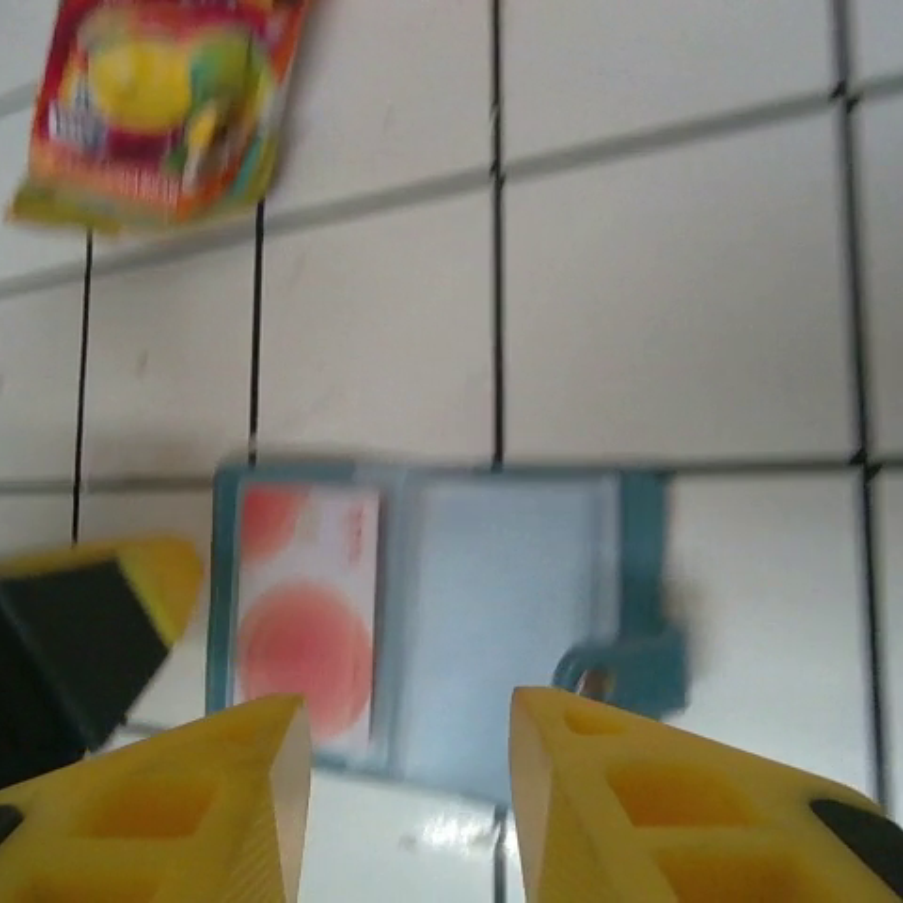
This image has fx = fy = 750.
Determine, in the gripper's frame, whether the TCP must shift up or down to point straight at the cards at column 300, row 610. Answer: Down.
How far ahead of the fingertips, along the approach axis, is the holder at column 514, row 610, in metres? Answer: Roughly 0.115 m.
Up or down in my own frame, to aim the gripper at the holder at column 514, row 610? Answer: Down.
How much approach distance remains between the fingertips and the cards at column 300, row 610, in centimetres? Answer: Roughly 14.6 cm.
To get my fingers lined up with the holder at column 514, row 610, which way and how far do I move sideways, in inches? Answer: Right 1.4 in.
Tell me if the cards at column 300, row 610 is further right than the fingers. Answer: No.
